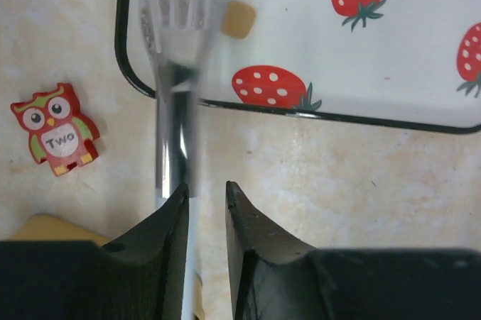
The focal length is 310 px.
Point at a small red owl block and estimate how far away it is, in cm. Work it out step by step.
Location: (63, 131)
Edge pixels: (42, 92), (76, 166)
Size in the image = sqrt((76 - 42)^2 + (166 - 92)^2) = 81 px
Physical size ≈ 6.7 cm
Distance = focal length * physical size / size in the image = 310 * 6.7 / 81 = 25.6 cm
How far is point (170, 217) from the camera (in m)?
0.099
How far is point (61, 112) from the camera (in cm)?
25.1
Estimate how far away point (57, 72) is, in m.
0.262
